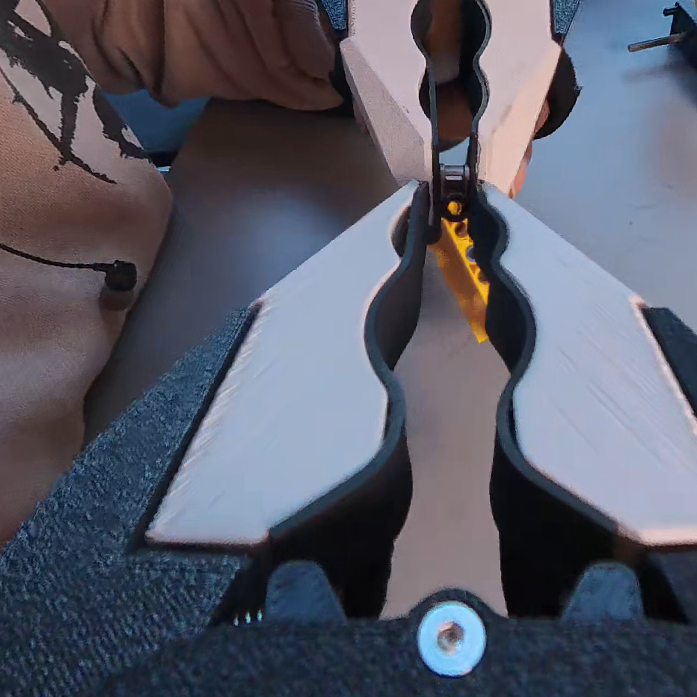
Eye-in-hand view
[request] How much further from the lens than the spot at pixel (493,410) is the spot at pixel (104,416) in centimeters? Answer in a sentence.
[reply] Compared with the spot at pixel (493,410), the spot at pixel (104,416) is farther from the lens by 4.8 centimeters.
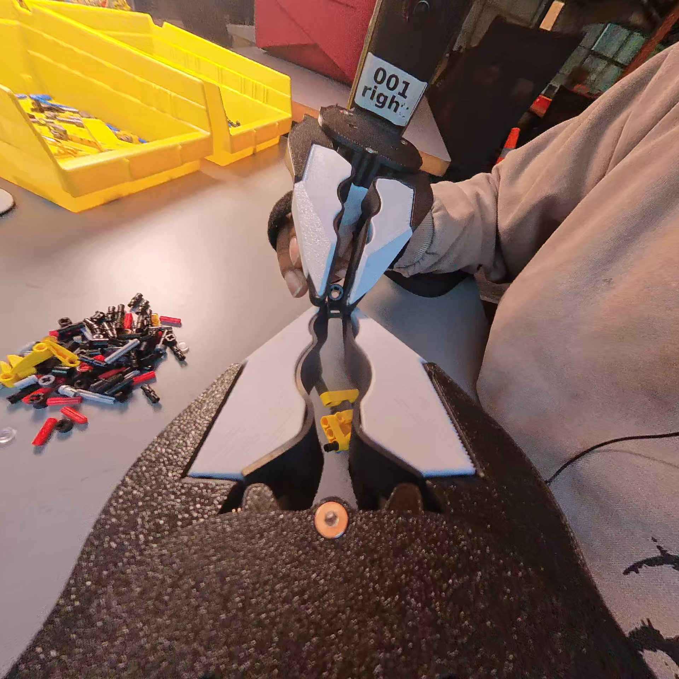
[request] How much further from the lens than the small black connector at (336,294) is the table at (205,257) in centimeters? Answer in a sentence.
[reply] Compared with the small black connector at (336,294), the table at (205,257) is farther from the lens by 17.9 centimeters.
